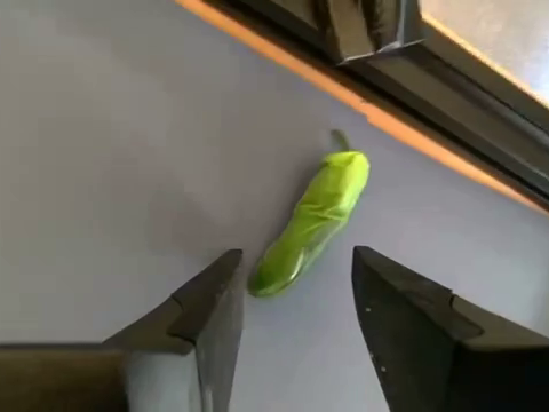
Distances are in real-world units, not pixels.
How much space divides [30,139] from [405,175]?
0.122 metres

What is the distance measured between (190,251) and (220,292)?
0.043m

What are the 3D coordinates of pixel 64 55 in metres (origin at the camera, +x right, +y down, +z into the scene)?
(-0.060, -0.043, 0.102)

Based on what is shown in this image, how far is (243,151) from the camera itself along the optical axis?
119mm

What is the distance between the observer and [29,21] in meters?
0.099

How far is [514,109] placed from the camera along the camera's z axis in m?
0.122

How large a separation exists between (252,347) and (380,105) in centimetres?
9.0

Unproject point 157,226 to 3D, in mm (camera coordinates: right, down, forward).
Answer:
(-36, 6, 113)

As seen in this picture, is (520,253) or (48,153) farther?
(520,253)

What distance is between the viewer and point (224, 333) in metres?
0.079

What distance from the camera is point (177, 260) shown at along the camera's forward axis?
11.5 centimetres

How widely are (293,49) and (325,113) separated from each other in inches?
0.93

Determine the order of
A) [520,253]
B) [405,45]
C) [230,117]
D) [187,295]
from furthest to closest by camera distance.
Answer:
[520,253], [230,117], [405,45], [187,295]

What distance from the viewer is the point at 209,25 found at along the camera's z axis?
0.113 metres

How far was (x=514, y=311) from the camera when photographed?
0.155m

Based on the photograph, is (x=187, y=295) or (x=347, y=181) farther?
(x=347, y=181)

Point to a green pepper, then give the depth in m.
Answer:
(311,221), 0.113 m

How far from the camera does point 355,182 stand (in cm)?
11.5
